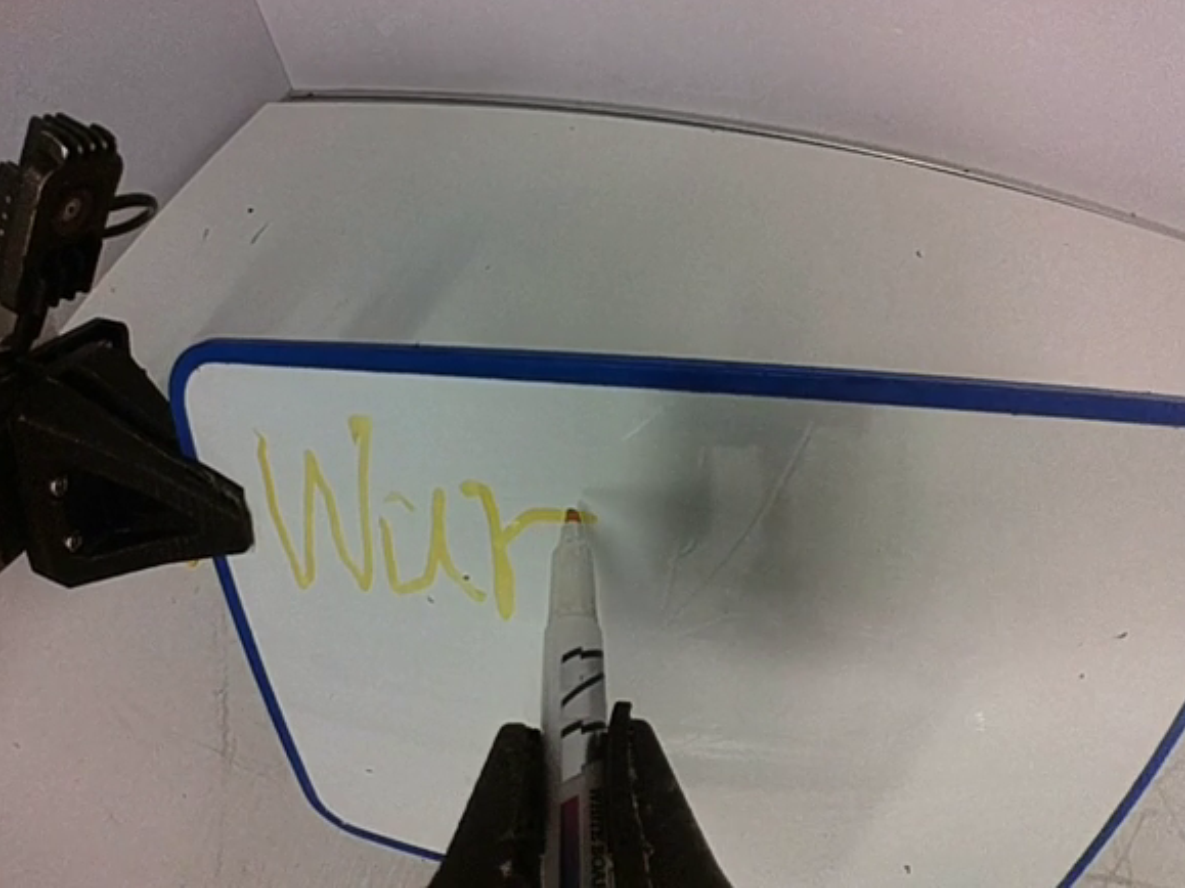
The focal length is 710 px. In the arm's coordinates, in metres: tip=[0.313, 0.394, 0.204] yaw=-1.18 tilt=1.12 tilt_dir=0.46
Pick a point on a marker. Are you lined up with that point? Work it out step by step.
Marker: at (574, 702)
Spot straight below the gripper: (650, 817)
Gap right in the picture ≈ -0.001 m
Gap up in the picture ≈ 0.007 m
Picture right, in the arm's axes = (cos(yaw), sin(yaw)) = (cos(-1.18), sin(-1.18)) = (0.381, -0.925)
Picture up, in the arm's axes = (-sin(yaw), cos(yaw)) = (0.925, 0.381)
Move = gap right × picture right + gap up × picture up = -0.001 × (0.381, -0.925) + 0.007 × (0.925, 0.381) = (0.006, 0.004) m
Target = tip + move = (0.313, 0.394) + (0.006, 0.004) = (0.319, 0.398) m
Distance to move = √(0.006² + 0.004²) = 0.007 m
Lined up (within 0.02 m)? 0.007 < 0.02, so yes
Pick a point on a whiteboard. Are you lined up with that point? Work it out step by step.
Whiteboard: at (919, 610)
Spot straight below the gripper: (650, 817)
Gap right in the picture ≈ 0.073 m
Gap up in the picture ≈ 0.033 m
Picture right, in the arm's axes = (cos(yaw), sin(yaw)) = (cos(-1.18), sin(-1.18)) = (0.381, -0.925)
Picture up, in the arm's axes = (-sin(yaw), cos(yaw)) = (0.925, 0.381)
Move = gap right × picture right + gap up × picture up = 0.073 × (0.381, -0.925) + 0.033 × (0.925, 0.381) = (0.058, -0.055) m
Target = tip + move = (0.313, 0.394) + (0.058, -0.055) = (0.371, 0.339) m
Distance to move = √(0.058² + (-0.055)²) = 0.080 m
Lined up (within 0.02 m)? 0.080 ≥ 0.02, so no
